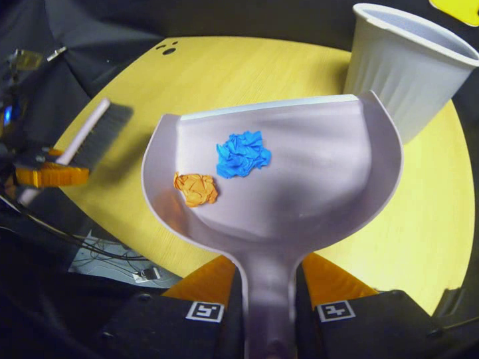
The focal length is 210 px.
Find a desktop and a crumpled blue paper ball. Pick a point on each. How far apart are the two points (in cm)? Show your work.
Desktop: pixel (440, 225), depth ~ 26.2 cm
Crumpled blue paper ball: pixel (243, 153), depth ~ 17.9 cm
Difference across the image ~ 34.8 cm
Depth difference = 26.2 - 17.9 = 8.3 cm
Total distance = sqrt(difference across the image**2 + depth difference**2) = sqrt(34.8**2 + 8.3**2) = 35.8 cm
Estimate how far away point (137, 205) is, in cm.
32.4
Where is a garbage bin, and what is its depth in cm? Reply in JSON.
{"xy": [406, 69], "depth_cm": 18.8}
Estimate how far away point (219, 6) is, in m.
0.42
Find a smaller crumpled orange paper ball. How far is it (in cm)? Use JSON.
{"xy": [196, 188], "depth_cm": 17.4}
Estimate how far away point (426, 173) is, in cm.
31.8
